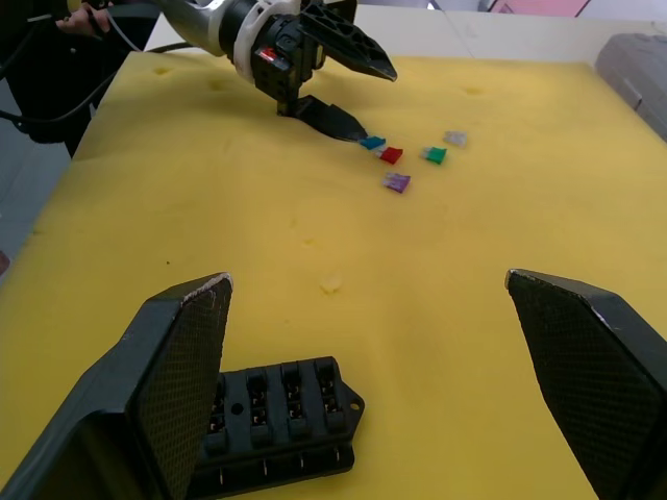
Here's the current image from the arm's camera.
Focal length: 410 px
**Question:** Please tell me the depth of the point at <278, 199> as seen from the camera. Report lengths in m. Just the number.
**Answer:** 0.293

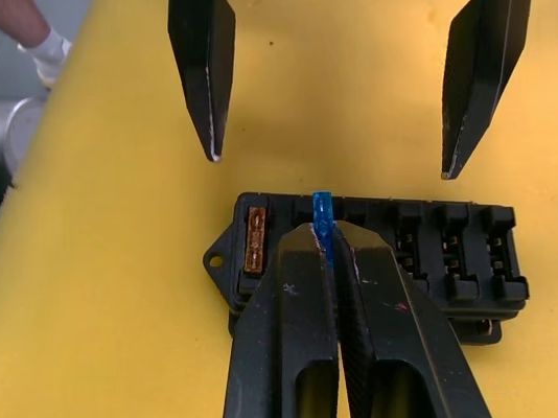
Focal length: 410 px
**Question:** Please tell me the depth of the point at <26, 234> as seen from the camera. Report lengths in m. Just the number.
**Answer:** 0.155

